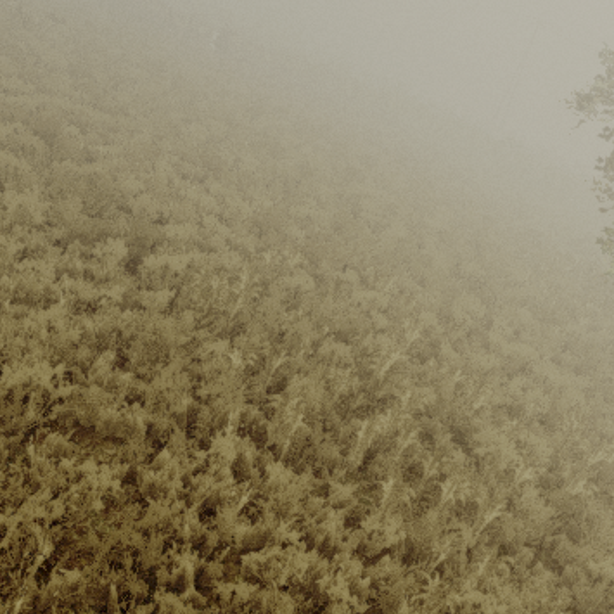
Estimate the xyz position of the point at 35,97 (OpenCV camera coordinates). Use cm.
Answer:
(-617, -493, 1361)

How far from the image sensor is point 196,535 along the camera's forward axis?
538 centimetres

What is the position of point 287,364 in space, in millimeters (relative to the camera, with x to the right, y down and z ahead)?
(-204, 766, 7971)

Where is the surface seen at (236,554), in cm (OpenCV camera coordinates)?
(-60, 225, 550)

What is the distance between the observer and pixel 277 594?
5.05m

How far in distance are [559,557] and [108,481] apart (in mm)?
5160

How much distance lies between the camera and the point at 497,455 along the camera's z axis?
287 inches

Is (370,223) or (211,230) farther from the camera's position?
(370,223)

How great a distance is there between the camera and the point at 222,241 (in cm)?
1037

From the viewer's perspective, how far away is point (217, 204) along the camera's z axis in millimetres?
11729

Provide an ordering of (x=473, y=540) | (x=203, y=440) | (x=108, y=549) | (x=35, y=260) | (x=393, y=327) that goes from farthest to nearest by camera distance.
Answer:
(x=393, y=327), (x=35, y=260), (x=203, y=440), (x=473, y=540), (x=108, y=549)

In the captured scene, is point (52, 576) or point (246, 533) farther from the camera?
point (246, 533)

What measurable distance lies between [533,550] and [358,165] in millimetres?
14667

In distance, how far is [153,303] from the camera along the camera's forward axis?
26.0 ft

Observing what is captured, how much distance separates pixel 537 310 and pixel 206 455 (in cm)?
900

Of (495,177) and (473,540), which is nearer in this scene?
(473,540)

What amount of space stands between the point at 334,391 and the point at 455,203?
14.5m

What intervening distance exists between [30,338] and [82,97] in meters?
10.1

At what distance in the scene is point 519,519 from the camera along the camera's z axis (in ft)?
20.9

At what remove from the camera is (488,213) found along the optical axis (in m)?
20.8

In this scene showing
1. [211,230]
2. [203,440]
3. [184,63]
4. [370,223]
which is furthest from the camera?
[184,63]

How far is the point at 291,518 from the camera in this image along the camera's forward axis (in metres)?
5.74
